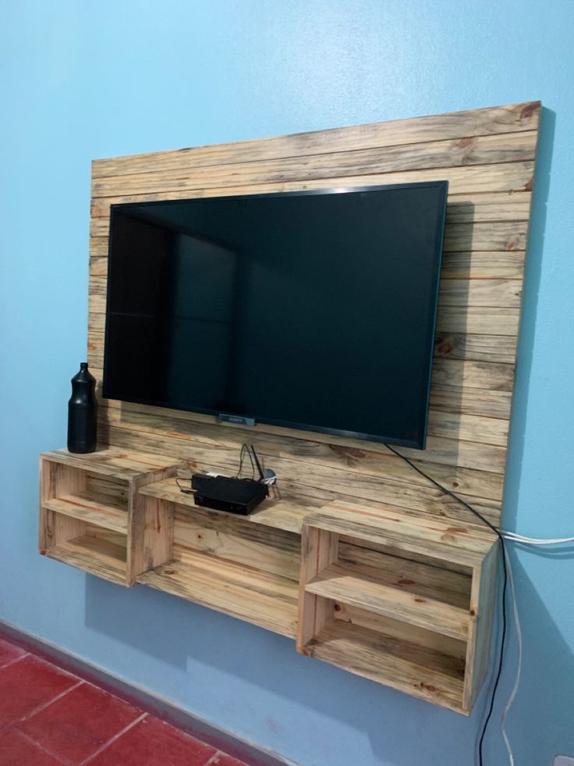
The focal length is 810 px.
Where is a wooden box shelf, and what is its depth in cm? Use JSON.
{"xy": [289, 569], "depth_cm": 201.9}
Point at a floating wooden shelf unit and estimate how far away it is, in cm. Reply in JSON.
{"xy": [335, 490], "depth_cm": 194.3}
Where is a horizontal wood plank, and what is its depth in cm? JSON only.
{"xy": [332, 139], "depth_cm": 190.1}
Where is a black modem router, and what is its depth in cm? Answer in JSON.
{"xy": [230, 492], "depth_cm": 187.9}
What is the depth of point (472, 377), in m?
1.775
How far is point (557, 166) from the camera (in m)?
1.693
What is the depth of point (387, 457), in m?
1.882
